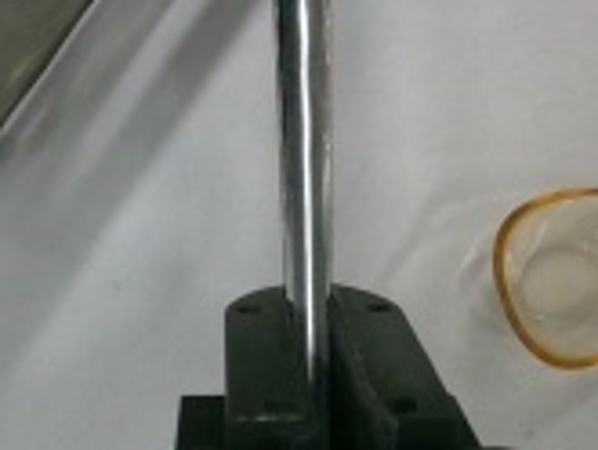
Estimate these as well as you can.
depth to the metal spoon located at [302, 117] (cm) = 9.8
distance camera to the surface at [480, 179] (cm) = 13.6
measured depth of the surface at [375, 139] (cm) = 13.6
